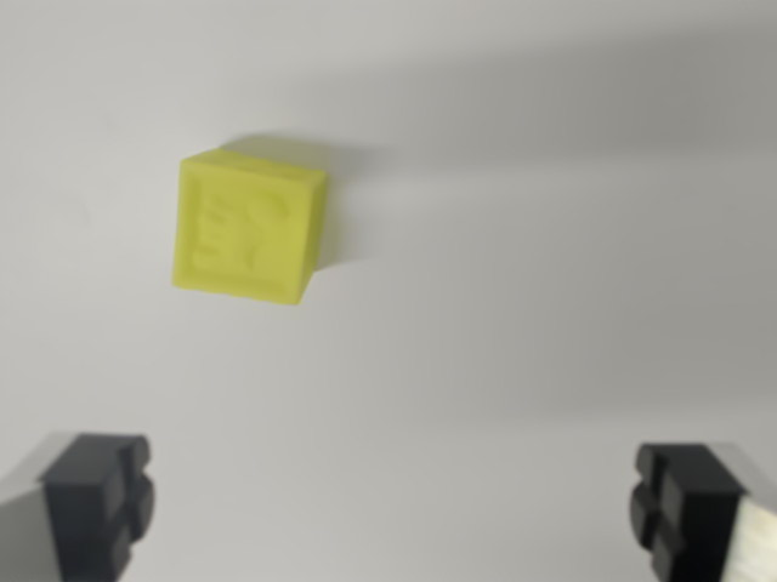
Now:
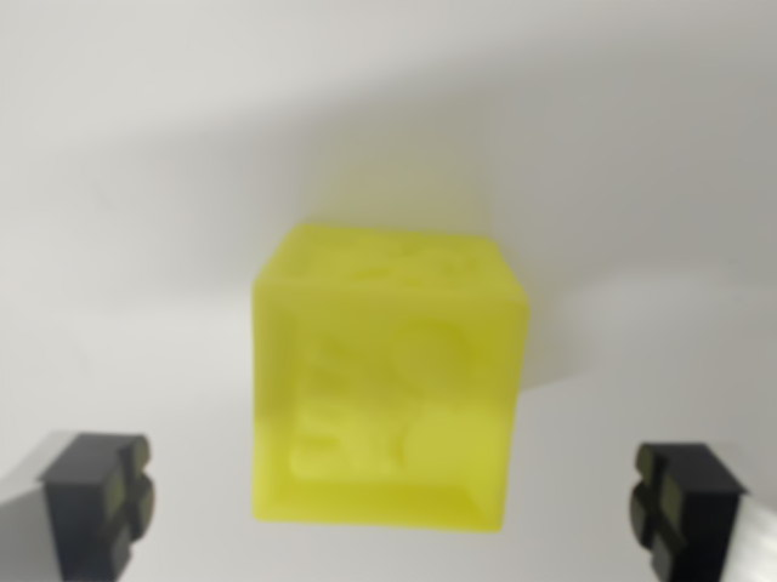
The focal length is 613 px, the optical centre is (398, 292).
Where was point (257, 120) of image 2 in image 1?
[200, 89]
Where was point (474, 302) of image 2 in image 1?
[288, 185]
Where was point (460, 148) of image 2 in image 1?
[311, 118]
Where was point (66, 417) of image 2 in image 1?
[72, 251]
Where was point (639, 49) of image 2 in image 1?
[407, 75]
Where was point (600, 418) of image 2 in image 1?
[385, 285]
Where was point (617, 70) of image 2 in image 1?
[396, 86]
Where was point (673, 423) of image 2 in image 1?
[426, 292]
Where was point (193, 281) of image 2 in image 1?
[156, 177]
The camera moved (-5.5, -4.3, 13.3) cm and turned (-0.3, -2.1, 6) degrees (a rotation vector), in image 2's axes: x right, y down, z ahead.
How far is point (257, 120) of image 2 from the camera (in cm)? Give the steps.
Match in image 1: (200, 89)
Lens distortion: small
With the camera's turn undone = (200, 89) rotated by (0.3, 2.1, -6) degrees = (204, 108)
Shift in x = 204 - 257 = -53 px
Pixels from centre = 204 - 398 = -194 px
Depth = (focal length * move right - pixels from centre * move ahead) / shift = (613 * (-5.5) - (-194) * 13.3) / (-53) = (-3371.5 - (-2580.2)) / (-53) = -791.3 / (-53) = 14.9 cm
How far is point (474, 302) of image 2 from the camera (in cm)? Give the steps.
Match in image 1: (288, 185)
Lens distortion: small
With the camera's turn undone = (288, 185) rotated by (0.3, 2.1, -6) degrees = (300, 193)
Shift in x = 300 - 474 = -174 px
Pixels from centre = 300 - 398 = -98 px
Depth = (focal length * move right - pixels from centre * move ahead) / shift = (613 * (-5.5) - (-98) * 13.3) / (-174) = (-3371.5 - (-1303.4)) / (-174) = -2068.1 / (-174) = 11.9 cm
